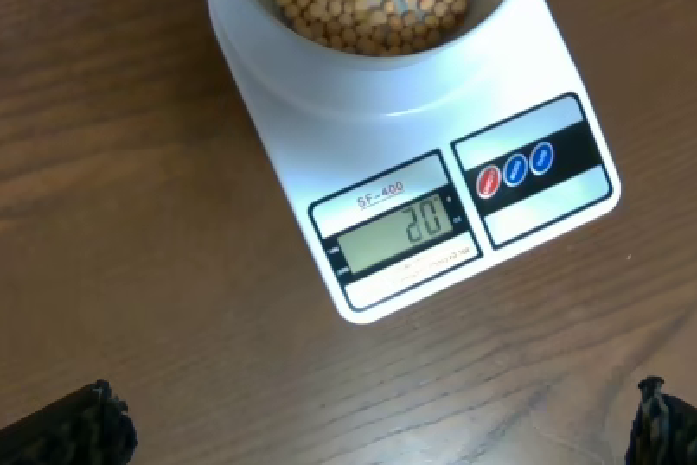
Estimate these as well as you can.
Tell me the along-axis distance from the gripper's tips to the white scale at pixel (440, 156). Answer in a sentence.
Along the gripper's pointing direction, the white scale at pixel (440, 156) lies ahead of the fingertips by 181 millimetres.

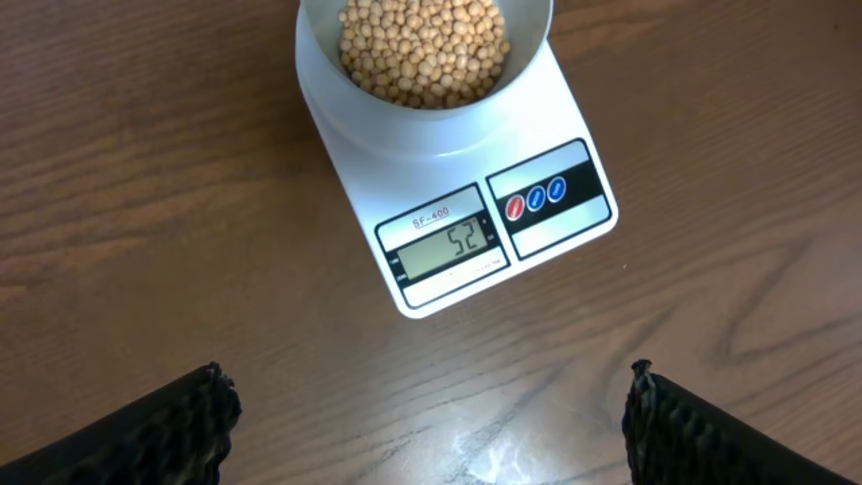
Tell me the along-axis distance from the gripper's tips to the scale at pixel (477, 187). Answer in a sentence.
Along the gripper's pointing direction, the scale at pixel (477, 187) lies ahead of the fingertips by 181 millimetres.

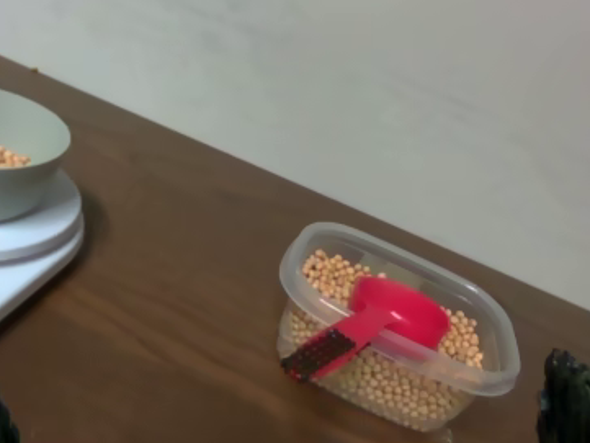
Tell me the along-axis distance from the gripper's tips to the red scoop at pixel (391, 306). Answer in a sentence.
Along the gripper's pointing direction, the red scoop at pixel (391, 306) lies ahead of the fingertips by 211 millimetres.

